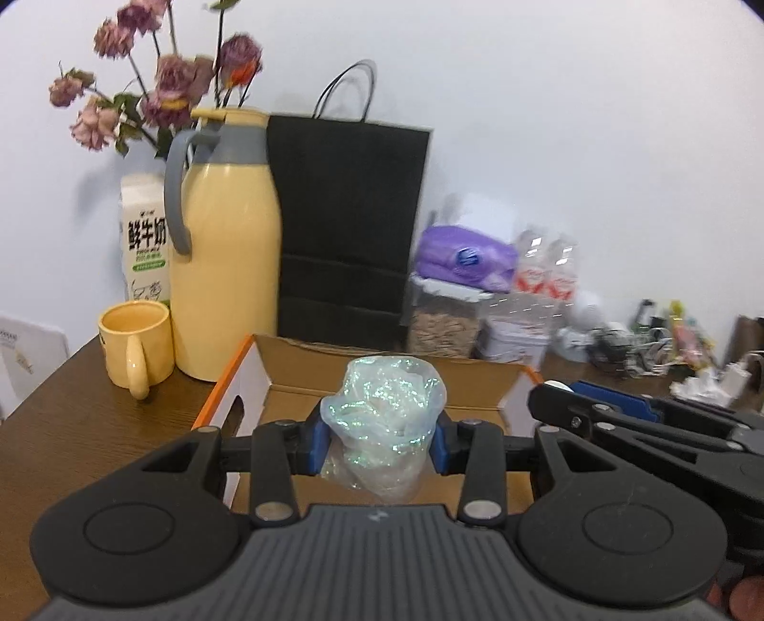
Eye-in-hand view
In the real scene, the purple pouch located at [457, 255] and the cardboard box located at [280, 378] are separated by 27.3 centimeters, point to point.
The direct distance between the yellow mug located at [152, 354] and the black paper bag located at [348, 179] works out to 32.8 centimeters.
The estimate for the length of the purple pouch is 13.4 centimeters.
